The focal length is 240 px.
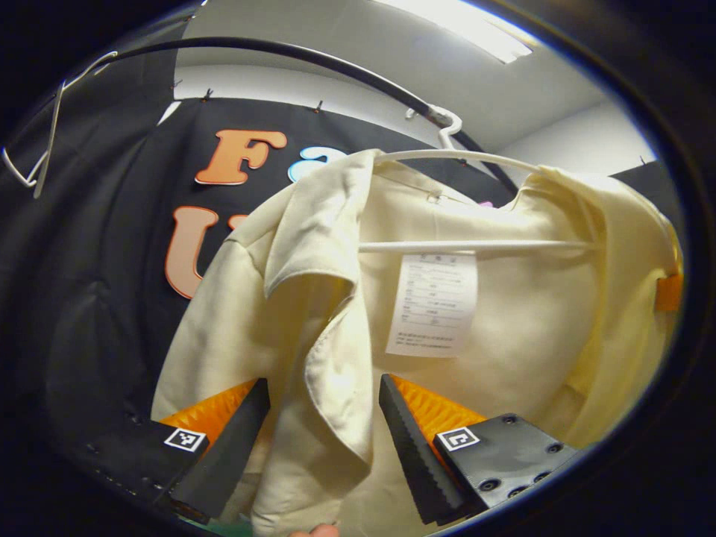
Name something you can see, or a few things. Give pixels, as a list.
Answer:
- papery white care label (432, 304)

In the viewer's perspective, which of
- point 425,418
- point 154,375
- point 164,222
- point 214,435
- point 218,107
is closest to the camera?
point 214,435

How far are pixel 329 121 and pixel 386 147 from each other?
0.912 ft

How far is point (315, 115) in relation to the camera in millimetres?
822

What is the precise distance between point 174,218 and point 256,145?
406 millimetres

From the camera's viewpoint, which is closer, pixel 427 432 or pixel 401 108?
pixel 427 432

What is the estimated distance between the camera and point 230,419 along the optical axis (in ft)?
0.253

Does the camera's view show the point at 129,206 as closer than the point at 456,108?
Yes

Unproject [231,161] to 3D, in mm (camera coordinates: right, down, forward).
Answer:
(-410, -415, 643)

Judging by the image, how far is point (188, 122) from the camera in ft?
2.004

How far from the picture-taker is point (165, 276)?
0.521 m

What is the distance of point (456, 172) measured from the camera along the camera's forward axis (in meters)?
0.937

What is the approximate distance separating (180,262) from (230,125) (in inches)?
25.30

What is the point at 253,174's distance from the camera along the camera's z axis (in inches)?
26.10

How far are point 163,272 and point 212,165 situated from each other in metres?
0.434

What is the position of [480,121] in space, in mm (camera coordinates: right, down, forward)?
(1343, -1694, 1766)

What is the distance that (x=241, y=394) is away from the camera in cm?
10.5

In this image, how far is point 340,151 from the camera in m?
0.792
